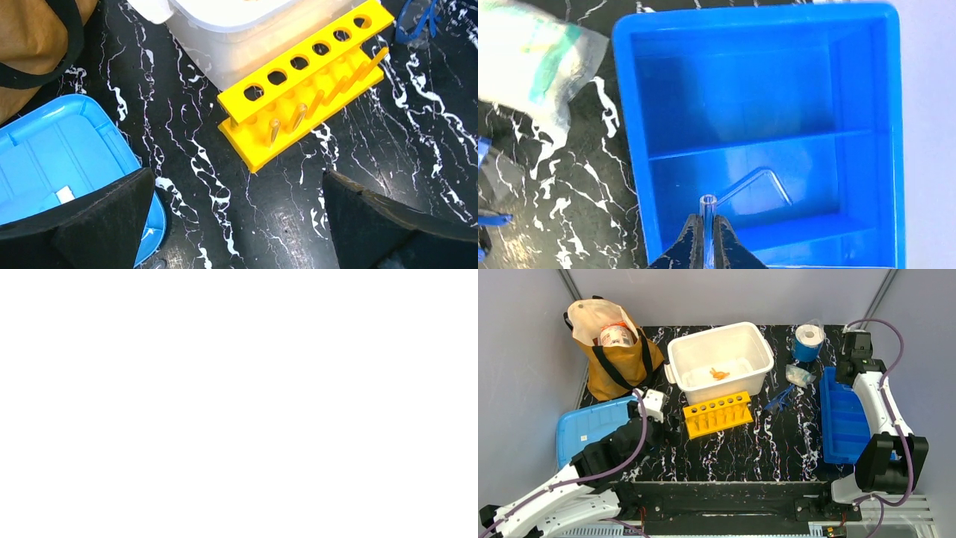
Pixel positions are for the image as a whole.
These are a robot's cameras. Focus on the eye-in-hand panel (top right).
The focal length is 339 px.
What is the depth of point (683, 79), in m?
0.295
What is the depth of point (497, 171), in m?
0.280
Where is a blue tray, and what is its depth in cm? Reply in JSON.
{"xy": [754, 11], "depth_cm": 22.0}
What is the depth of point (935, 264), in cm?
34.8
